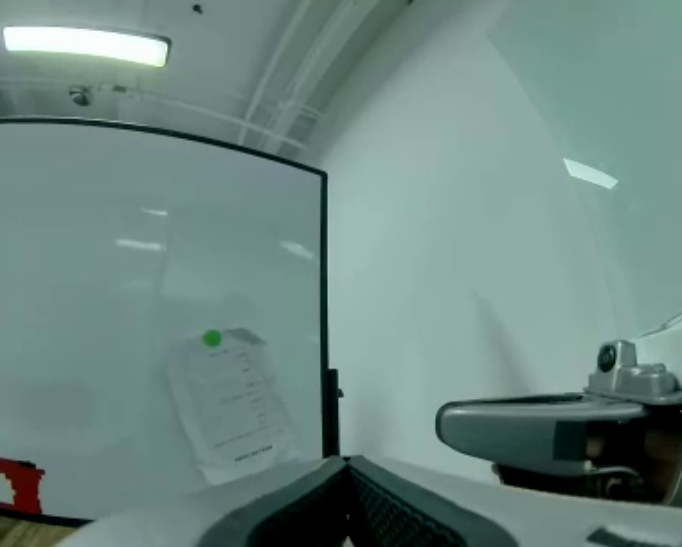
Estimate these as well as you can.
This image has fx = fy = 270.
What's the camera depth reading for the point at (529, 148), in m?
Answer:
0.8 metres
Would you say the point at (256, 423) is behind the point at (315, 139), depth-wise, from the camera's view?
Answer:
No
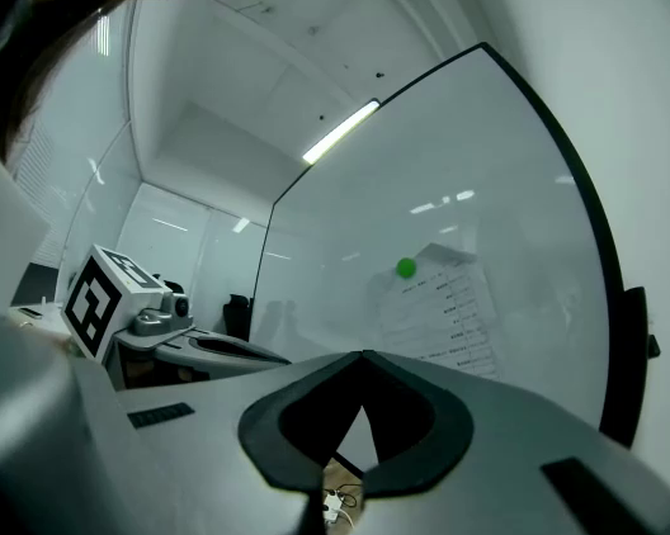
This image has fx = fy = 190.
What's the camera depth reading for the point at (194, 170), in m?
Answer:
2.4 metres
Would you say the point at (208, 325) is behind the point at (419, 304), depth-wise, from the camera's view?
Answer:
Yes
